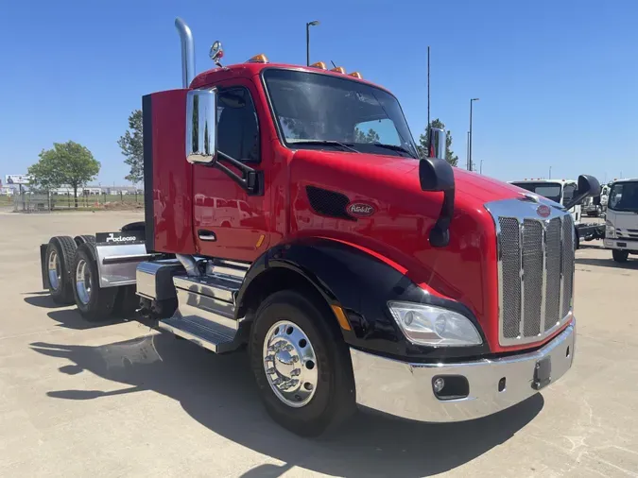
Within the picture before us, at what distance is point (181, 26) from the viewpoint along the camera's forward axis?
5574 millimetres

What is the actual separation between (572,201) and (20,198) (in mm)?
47241

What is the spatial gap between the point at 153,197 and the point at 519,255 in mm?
3724

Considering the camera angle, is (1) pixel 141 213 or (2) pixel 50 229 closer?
(2) pixel 50 229

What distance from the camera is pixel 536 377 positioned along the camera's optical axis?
10.6ft

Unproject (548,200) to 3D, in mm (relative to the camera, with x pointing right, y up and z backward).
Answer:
(1711, 285, -3869)

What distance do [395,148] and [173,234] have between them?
2360 mm

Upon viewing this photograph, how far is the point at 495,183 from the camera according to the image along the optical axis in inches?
148

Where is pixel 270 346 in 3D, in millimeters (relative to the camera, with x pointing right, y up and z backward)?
(-348, -775, -3752)

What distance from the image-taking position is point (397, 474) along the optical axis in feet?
10.4

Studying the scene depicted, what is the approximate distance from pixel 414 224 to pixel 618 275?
10.2 m

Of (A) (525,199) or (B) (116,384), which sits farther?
(B) (116,384)

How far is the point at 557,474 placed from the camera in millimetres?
3131

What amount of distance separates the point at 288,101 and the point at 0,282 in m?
8.20

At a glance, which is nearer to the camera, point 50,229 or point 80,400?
point 80,400

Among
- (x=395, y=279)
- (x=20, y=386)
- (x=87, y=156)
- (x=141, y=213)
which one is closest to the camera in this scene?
(x=395, y=279)

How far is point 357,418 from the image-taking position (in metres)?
3.96

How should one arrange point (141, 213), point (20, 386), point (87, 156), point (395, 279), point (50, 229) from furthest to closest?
point (87, 156) > point (141, 213) > point (50, 229) > point (20, 386) > point (395, 279)

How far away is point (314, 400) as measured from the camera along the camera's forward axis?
343 cm

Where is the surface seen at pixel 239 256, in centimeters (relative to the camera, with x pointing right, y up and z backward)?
(-69, -15, -452)

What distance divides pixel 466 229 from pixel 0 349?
5156 mm

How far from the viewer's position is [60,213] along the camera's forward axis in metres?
40.4

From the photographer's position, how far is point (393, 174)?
138 inches
